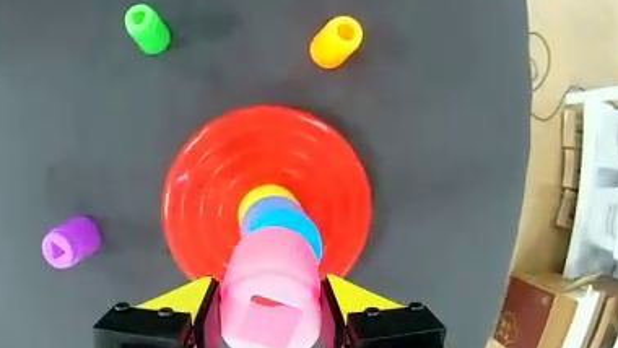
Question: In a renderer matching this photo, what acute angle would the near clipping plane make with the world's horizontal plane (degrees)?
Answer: 11°

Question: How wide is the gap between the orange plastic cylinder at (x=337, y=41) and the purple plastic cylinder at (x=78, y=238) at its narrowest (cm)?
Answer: 23.4 centimetres

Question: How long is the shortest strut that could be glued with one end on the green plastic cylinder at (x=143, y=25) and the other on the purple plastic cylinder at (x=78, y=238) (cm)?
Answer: 14.9 centimetres

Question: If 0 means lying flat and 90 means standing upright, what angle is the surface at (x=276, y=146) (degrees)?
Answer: 1°

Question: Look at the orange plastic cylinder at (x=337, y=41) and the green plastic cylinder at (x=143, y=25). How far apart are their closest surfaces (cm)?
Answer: 11.6 centimetres

